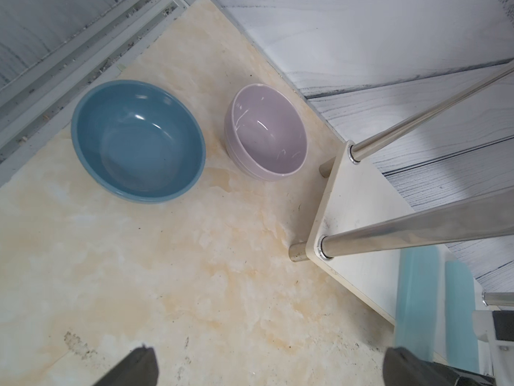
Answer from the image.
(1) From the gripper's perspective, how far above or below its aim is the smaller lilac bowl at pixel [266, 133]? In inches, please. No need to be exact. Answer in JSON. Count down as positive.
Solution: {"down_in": -1}
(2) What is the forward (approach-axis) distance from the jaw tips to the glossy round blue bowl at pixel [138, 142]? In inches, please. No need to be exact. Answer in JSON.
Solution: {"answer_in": 8}
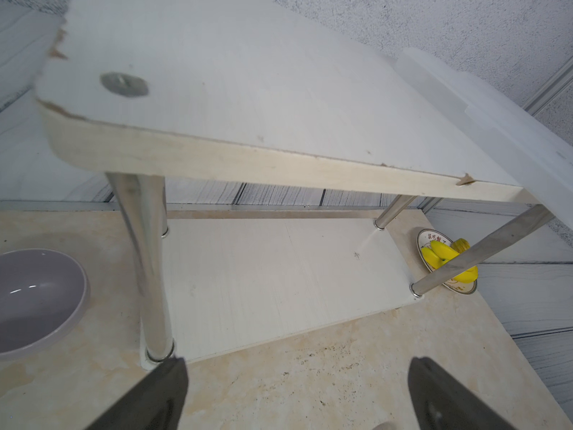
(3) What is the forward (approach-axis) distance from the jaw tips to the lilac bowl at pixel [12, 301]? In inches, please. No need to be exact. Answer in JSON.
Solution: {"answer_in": 6}
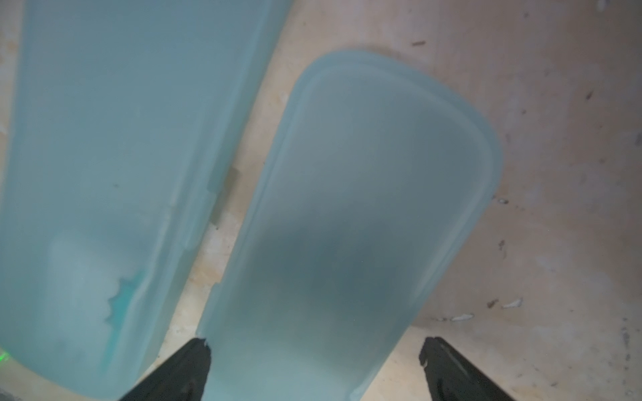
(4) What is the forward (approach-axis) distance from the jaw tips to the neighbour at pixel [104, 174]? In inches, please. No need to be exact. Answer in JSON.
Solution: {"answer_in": 1}
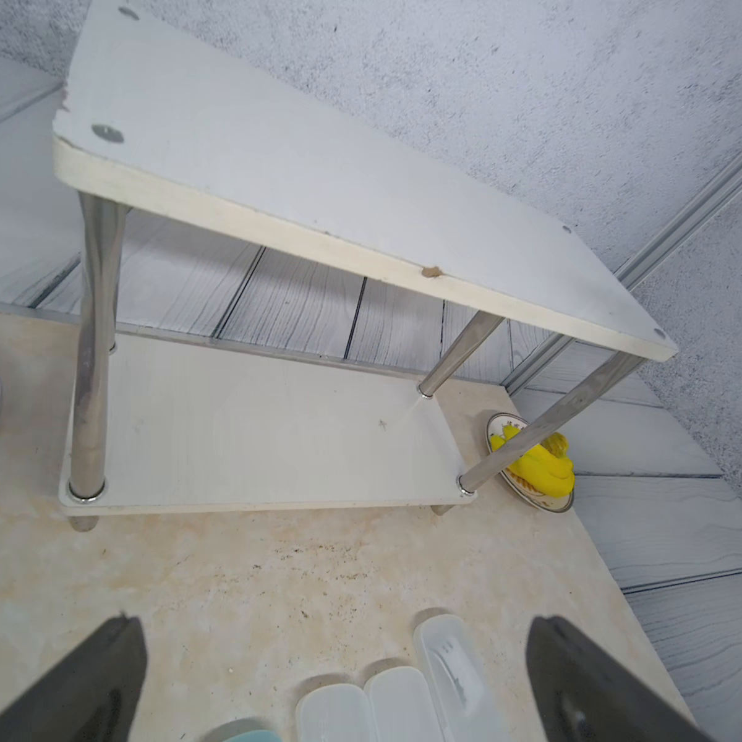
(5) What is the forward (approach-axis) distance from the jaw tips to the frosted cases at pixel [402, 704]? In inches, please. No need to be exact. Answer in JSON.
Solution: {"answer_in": 7}
